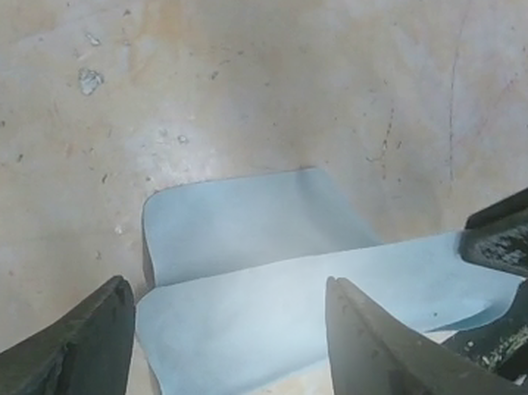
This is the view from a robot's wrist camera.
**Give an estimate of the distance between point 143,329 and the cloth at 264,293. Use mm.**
About 48mm.

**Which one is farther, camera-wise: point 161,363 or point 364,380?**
Point 161,363.

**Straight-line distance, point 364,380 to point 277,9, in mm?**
About 171mm.

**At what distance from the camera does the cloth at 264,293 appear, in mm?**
About 221mm.

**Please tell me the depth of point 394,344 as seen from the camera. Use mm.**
About 99mm.

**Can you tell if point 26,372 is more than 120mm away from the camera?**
No.

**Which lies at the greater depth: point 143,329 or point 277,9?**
Point 277,9.

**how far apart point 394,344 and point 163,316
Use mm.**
About 123mm.

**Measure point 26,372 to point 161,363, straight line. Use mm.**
About 125mm.

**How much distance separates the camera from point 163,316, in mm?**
About 206mm.

